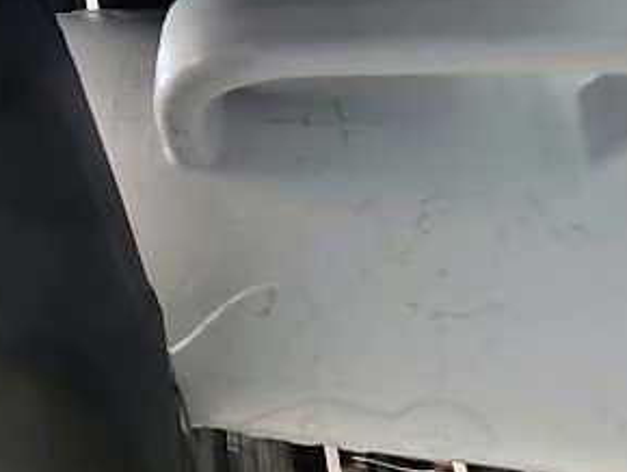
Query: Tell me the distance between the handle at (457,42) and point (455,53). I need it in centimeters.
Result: About 0.1 cm.
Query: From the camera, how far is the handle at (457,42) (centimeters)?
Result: 6.3 cm.
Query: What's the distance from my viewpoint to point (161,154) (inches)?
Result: Point (161,154) sits about 3.3 in away.
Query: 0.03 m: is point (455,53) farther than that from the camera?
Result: yes
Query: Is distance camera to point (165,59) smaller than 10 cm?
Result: yes
